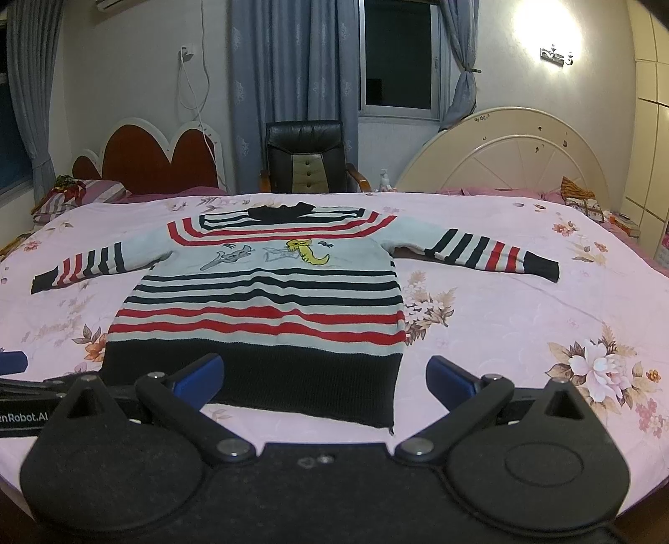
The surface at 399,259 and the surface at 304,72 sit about 161 cm from each other.
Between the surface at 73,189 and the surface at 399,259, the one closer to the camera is the surface at 399,259.
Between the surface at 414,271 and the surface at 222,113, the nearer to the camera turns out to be the surface at 414,271.
